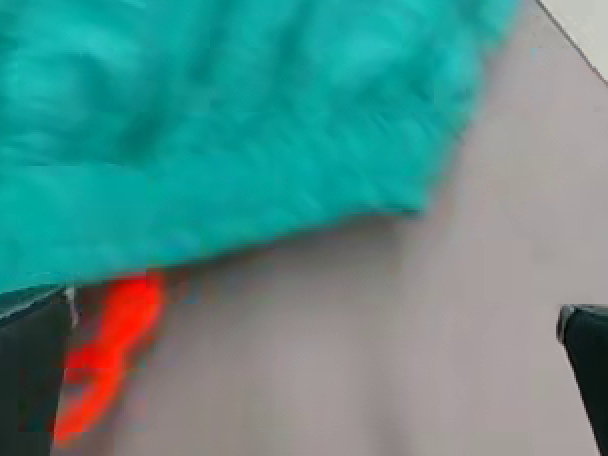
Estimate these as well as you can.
### What is the depth value of the spot at 249,11?
A. 10.9 centimetres
B. 19.2 centimetres
B.

### what's the real distance the spot at 187,363 to the spot at 211,337
0.9 centimetres

### Report the depth value at the spot at 381,79.
A. 13.6 centimetres
B. 21.3 centimetres
B.

### So how far away from us is the spot at 211,337 in this picture?
A. 10.4 centimetres
B. 18.1 centimetres
B.

### What is the depth value of the spot at 411,237?
A. 40.9 centimetres
B. 21.3 centimetres
C. 78.4 centimetres
B.

### I want to know how far the spot at 187,363 is from the camera.
A. 8.7 centimetres
B. 17.6 centimetres
B.

